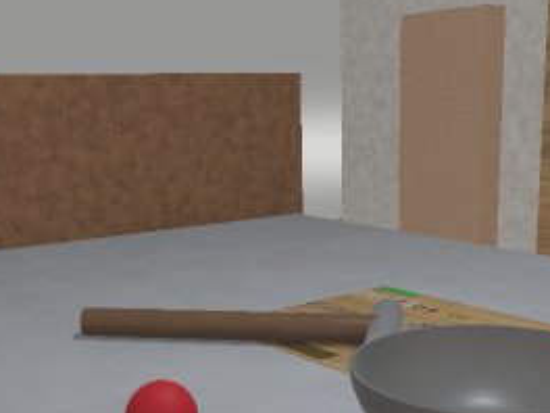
[INFO] the surface at column 353, row 295 vs the surface at column 163, row 328 nearer camera: the surface at column 163, row 328
[INFO] the surface at column 73, row 234 z-depth: 123 centimetres
[INFO] farther of the surface at column 294, row 349 and the surface at column 469, row 259: the surface at column 469, row 259
[INFO] farther from camera (the surface at column 192, row 332 vs the surface at column 209, row 113): the surface at column 209, row 113
[INFO] est. distance the surface at column 209, row 113 to the surface at column 192, row 332: 70 centimetres
